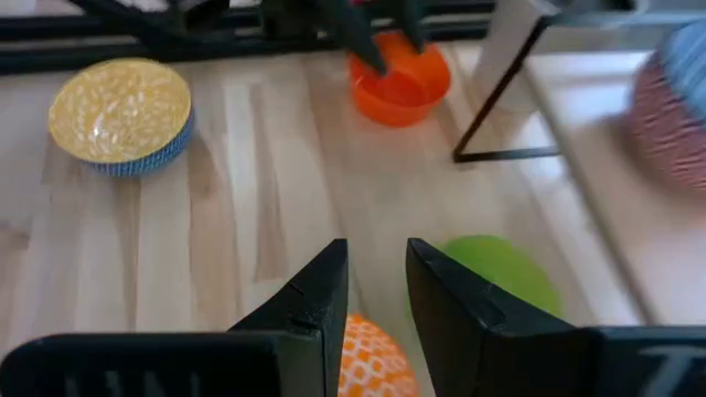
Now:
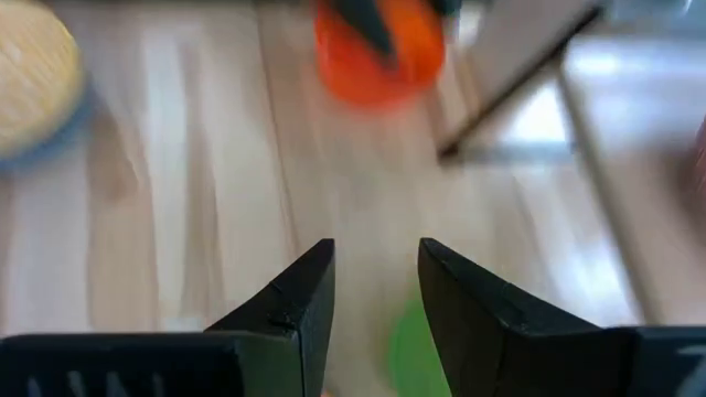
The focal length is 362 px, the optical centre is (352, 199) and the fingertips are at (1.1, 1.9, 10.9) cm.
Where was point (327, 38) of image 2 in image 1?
[358, 74]
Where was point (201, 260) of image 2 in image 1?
[269, 236]
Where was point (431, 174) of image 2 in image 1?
[448, 173]
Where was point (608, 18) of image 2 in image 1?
[562, 29]
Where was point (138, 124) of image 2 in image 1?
[221, 144]
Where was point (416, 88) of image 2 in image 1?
[429, 105]
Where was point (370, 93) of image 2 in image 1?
[392, 115]
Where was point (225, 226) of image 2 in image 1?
[286, 215]
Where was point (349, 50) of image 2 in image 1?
[374, 84]
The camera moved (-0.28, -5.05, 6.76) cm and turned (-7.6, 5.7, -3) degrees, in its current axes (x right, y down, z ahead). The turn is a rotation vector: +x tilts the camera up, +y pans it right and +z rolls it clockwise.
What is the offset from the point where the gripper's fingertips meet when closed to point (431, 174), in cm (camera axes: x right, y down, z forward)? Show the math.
Match in image 1: (448, 173)
Lens distortion: small
Without the rotation = (448, 173) rotated by (7.6, -5.7, 3) degrees = (414, 129)
Parallax in y = 129 - 174 = -45 px
Pixels from centre = 129 - 199 = -70 px
Depth = (focal length × move down - pixels from centre × move ahead) / parallax = (362 × (-5.05) - (-70) × 6.76) / (-45) = (-1828.1 - (-473.2)) / (-45) = -1354.9 / (-45) = 30.1 cm
Right of the camera = (x - centre x) × depth / focal length = (431 - 352) × 30.1 / 362 = 6.6 cm
Down from the camera = (y - centre y) × depth / focal length = (174 - 199) × 30.1 / 362 = -2.1 cm
Offset = (right, down, depth) - fingertips = (6.6, -2.1, 30.1) - (1.1, 1.9, 10.9) = (5.5, -4.0, 19.2) cm
Would closing now pinch that exact spot? no
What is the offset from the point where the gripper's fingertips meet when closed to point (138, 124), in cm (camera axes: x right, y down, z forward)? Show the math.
Match in image 1: (221, 144)
Lens distortion: small
Without the rotation = (221, 144) rotated by (7.6, -5.7, 3) degrees = (178, 82)
Parallax in y = 82 - 124 = -42 px
Pixels from centre = 82 - 199 = -117 px
Depth = (focal length × move down - pixels from centre × move ahead) / parallax = (362 × (-5.05) - (-117) × 6.76) / (-42) = (-1828.1 - (-790.92)) / (-42) = -1037.18 / (-42) = 24.7 cm
Right of the camera ≈ -14.7 cm
Down from the camera ≈ -5.2 cm
Offset = (right, down, depth) - fingertips = (-14.7, -5.2, 24.7) - (1.1, 1.9, 10.9) = (-15.8, -7.1, 13.8) cm
Would closing now pinch that exact spot? no
